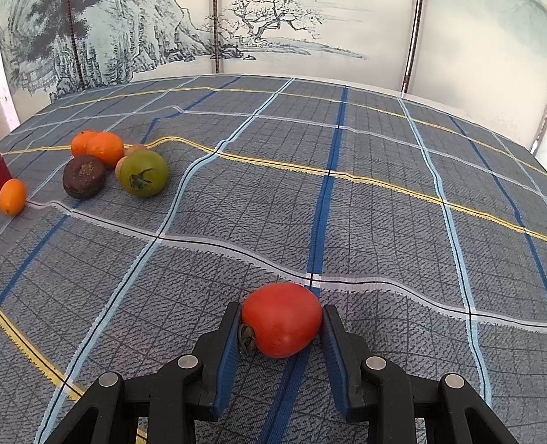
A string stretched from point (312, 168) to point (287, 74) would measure 20.5 in.
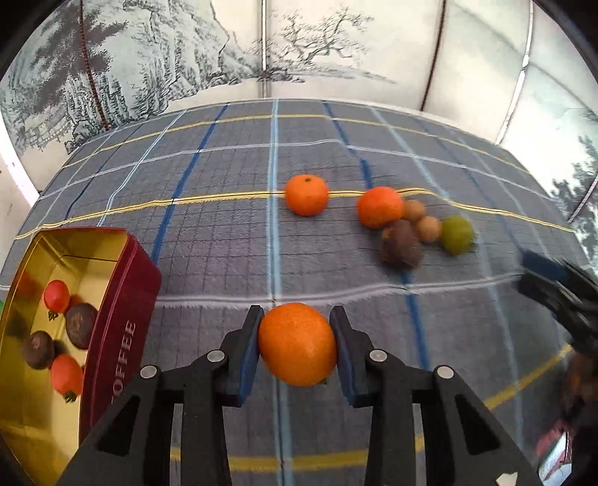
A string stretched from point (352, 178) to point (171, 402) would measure 9.8 in.
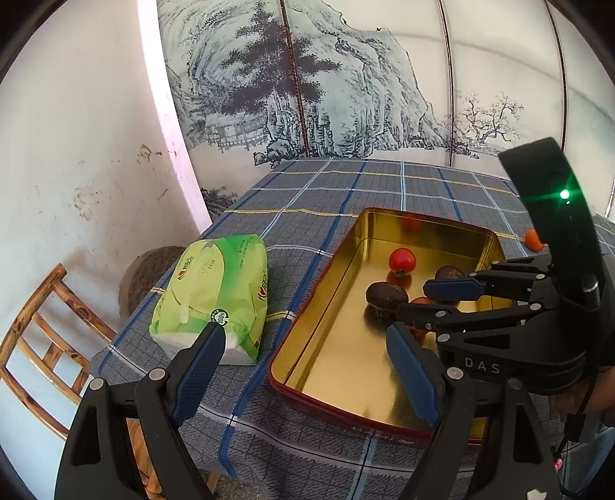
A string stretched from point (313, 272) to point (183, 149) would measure 34.7 in.
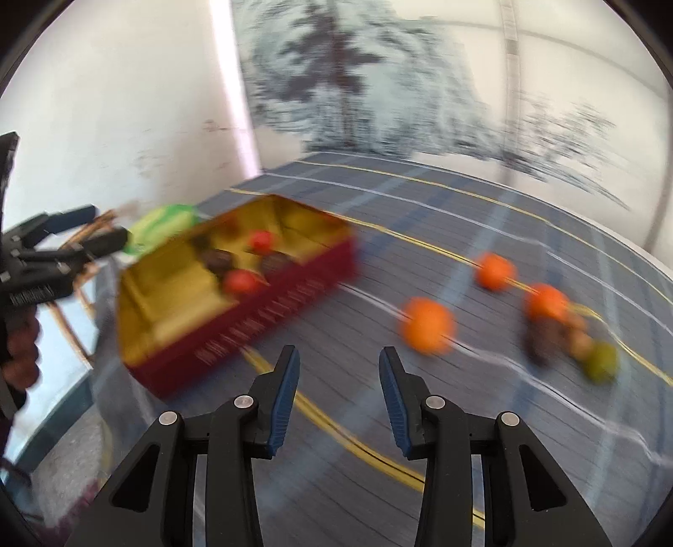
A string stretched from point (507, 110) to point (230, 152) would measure 42.8 in.
